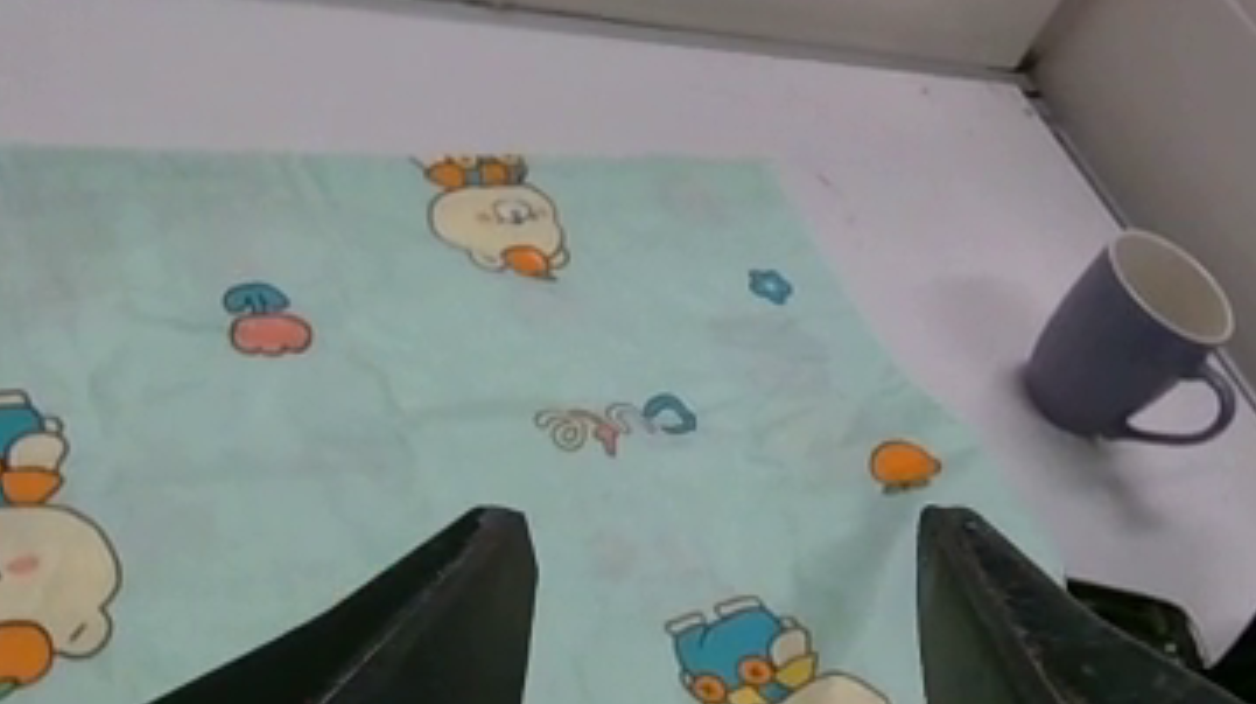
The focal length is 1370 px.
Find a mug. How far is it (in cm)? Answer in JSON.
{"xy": [1145, 323], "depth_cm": 72.6}
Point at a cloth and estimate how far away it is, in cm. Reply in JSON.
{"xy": [26, 432], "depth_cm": 48.9}
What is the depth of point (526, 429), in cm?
60.3
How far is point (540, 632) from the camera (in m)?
0.540
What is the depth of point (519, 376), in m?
0.621
